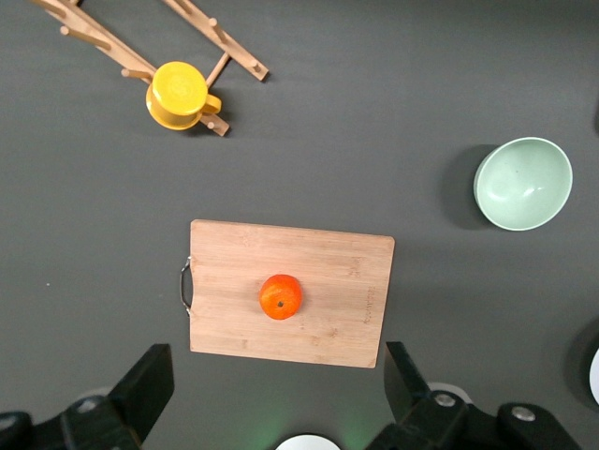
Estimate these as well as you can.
[INFO] the bamboo cutting board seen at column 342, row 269 side-to-side offset from the gripper axis: Right 7 cm
[INFO] gap fingertips the orange: 39 cm
